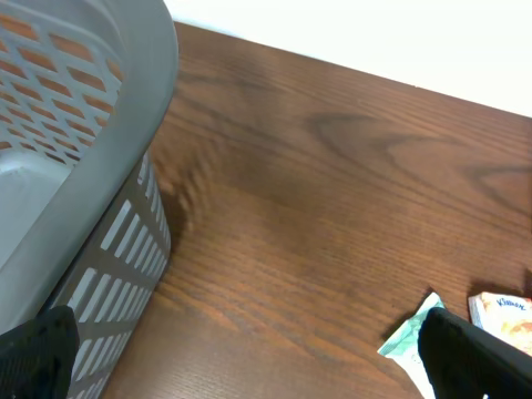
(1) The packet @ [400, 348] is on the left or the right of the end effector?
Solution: right
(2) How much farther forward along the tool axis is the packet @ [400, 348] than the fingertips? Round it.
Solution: 0.17 m
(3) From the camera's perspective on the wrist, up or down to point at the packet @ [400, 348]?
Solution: down
